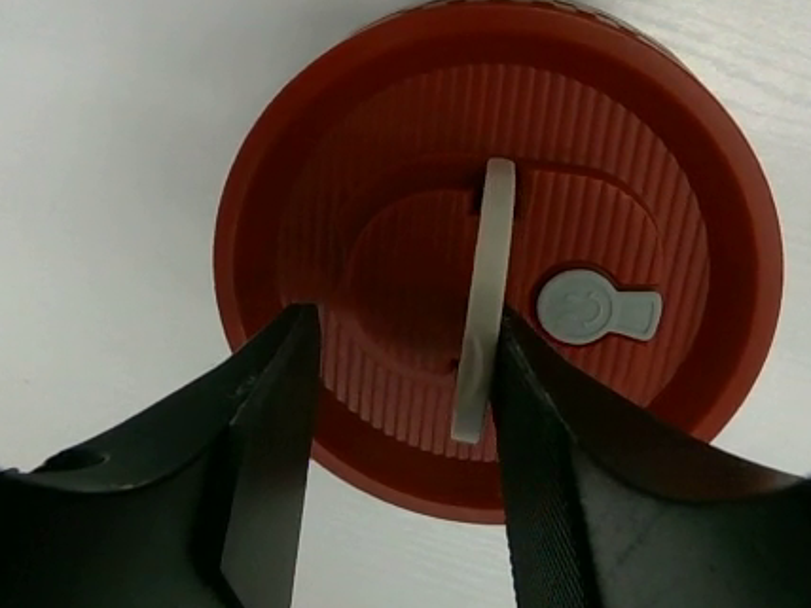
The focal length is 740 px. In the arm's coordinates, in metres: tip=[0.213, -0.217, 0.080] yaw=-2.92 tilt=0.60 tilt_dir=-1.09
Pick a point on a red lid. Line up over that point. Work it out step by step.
Red lid: pixel (347, 211)
Where the gripper would land: (401, 311)
Error right in the picture ≈ -0.012 m
Error up in the picture ≈ 0.020 m
Picture right, in the arm's axes = (cos(yaw), sin(yaw)) = (cos(-2.92), sin(-2.92)) = (-0.976, -0.220)
Picture up, in the arm's axes = (-sin(yaw), cos(yaw)) = (0.220, -0.976)
Move = error right · picture right + error up · picture up = -0.012 · (-0.976, -0.220) + 0.020 · (0.220, -0.976) = (0.016, -0.017) m
Goal = tip + move = (0.213, -0.217) + (0.016, -0.017) = (0.229, -0.234) m
Distance to move = √(0.016² + (-0.017)²) = 0.023 m
Already lined up (within 0.02 m)? 0.023 ≥ 0.02, so no
